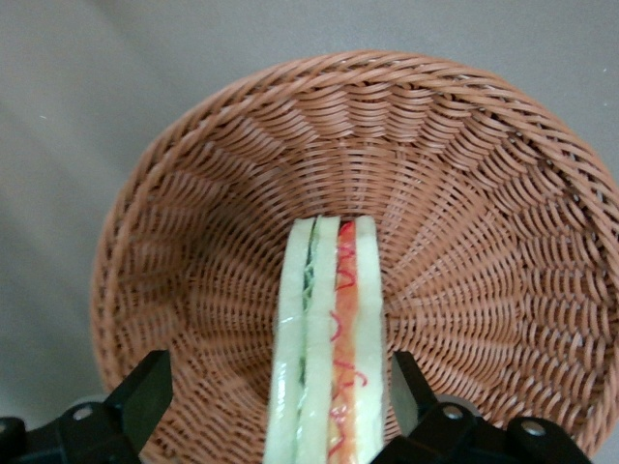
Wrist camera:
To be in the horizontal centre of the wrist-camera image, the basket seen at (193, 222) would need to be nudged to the right.
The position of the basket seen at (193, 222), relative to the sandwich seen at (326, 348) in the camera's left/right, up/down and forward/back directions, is 0.078 metres to the left, 0.060 metres up and 0.054 metres forward.
